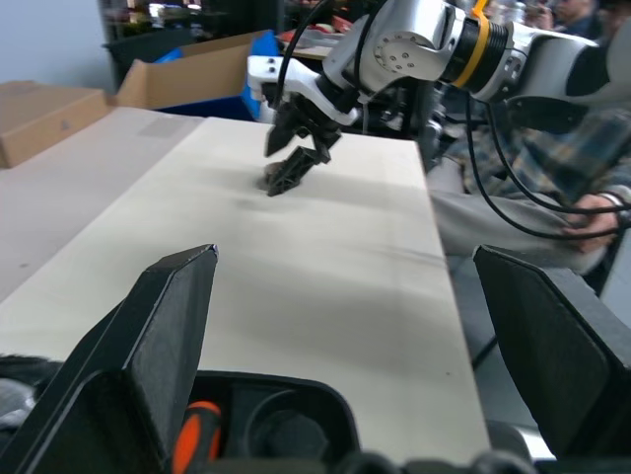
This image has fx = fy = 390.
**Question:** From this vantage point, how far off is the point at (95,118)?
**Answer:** I'd say 67.1 centimeters.

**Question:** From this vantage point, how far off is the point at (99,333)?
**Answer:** I'd say 6.4 centimeters.

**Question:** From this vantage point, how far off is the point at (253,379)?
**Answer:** I'd say 24.3 centimeters.

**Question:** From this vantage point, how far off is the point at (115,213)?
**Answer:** I'd say 44.1 centimeters.

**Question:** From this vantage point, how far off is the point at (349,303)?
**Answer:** I'd say 34.7 centimeters.

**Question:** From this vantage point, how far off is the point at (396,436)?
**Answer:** I'd say 24.8 centimeters.

